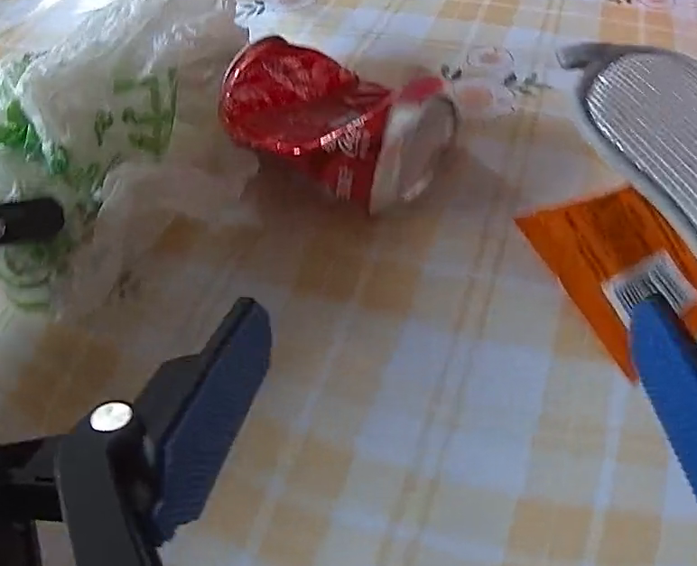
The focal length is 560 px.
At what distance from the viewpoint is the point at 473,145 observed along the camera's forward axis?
25.5cm

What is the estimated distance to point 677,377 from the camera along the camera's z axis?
0.276 feet

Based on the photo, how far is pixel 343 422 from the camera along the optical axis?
0.195 meters

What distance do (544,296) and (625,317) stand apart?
33 mm

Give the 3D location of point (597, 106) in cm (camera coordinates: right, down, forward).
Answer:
(10.4, -7.2, 20.9)

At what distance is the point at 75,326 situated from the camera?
0.775 ft

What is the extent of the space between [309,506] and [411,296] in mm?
90

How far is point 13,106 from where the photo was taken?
0.232m

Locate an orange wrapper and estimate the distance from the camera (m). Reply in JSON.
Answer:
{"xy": [624, 260], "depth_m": 0.197}

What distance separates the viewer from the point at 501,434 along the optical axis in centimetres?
18.2

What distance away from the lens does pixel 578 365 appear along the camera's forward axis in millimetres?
189

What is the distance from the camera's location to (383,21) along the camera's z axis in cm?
32.6

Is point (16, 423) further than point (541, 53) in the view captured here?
No

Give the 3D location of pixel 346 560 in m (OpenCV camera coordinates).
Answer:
(-0.005, 0.093, 0.169)

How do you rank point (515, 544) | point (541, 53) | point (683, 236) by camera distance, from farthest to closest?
point (541, 53) > point (683, 236) > point (515, 544)

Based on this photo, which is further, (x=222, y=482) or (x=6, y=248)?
(x=6, y=248)

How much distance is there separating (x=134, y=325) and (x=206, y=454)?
160 millimetres

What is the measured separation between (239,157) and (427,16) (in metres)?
0.166
